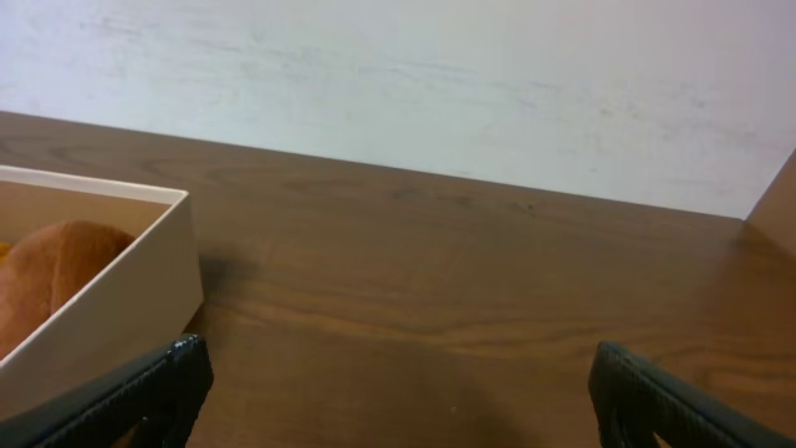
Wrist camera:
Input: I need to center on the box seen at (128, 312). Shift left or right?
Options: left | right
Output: left
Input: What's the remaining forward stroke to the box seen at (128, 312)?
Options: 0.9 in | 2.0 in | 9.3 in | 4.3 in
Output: 4.3 in
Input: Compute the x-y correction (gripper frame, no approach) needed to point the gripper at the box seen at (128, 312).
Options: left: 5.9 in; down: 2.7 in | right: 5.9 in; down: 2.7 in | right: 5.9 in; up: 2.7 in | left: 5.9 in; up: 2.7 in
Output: left: 5.9 in; down: 2.7 in
